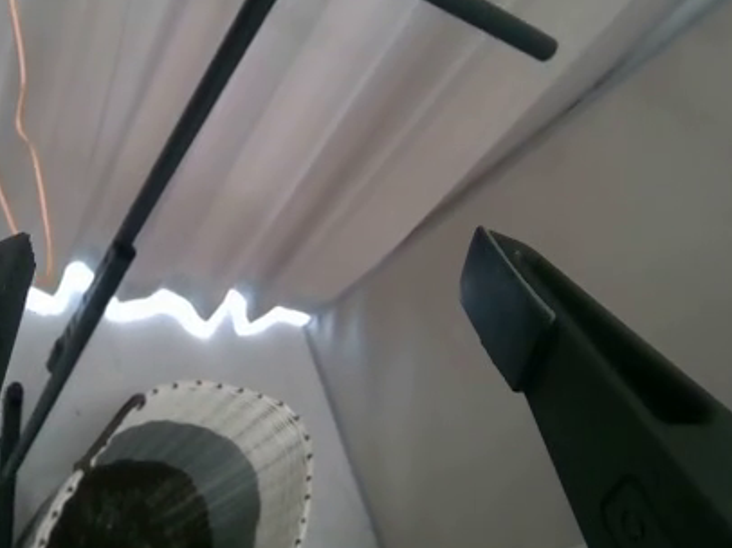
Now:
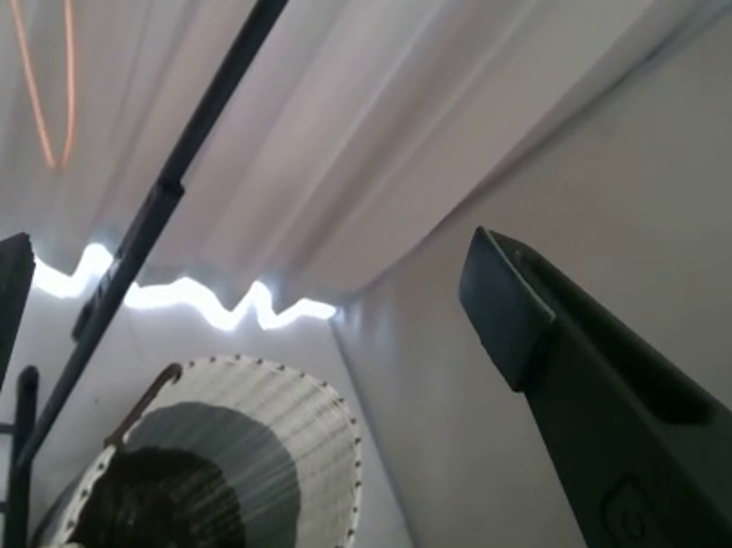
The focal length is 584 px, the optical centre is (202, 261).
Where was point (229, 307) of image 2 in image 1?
[206, 316]
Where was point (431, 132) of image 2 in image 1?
[393, 157]
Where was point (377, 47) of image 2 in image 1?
[336, 83]
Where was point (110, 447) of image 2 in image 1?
[78, 472]
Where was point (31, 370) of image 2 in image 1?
[16, 386]
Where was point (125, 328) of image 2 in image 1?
[106, 341]
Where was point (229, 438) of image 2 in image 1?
[198, 451]
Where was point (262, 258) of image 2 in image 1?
[235, 270]
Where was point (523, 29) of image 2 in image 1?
[475, 65]
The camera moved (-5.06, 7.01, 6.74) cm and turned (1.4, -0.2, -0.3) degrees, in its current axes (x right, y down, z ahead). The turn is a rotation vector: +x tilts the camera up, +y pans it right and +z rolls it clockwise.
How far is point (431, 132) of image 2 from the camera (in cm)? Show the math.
Same point in image 1: (393, 157)
Lens distortion: small
With the camera's turn undone = (393, 157) rotated by (-1.4, 0.2, 0.3) degrees = (395, 173)
Parallax in y = 173 - 132 = 41 px
Pixels from centre = 173 - 261 = -88 px
Depth = (focal length * move down - pixels from centre * move ahead) / parallax = (584 * 7.01 - (-88) * 6.74) / 41 = (4093.84 - (-593.12)) / 41 = 4686.96 / 41 = 114.3 cm
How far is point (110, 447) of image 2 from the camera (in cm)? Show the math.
Same point in image 1: (78, 472)
Lens distortion: small
With the camera's turn undone = (78, 472) rotated by (-1.4, 0.2, 0.3) degrees = (78, 487)
Parallax in y = 487 - 447 = 40 px
Pixels from centre = 487 - 261 = 226 px
Depth = (focal length * move down - pixels from centre * move ahead) / parallax = (584 * 7.01 - 226 * 6.74) / 40 = (4093.84 - 1523.24) / 40 = 2570.6 / 40 = 64.3 cm
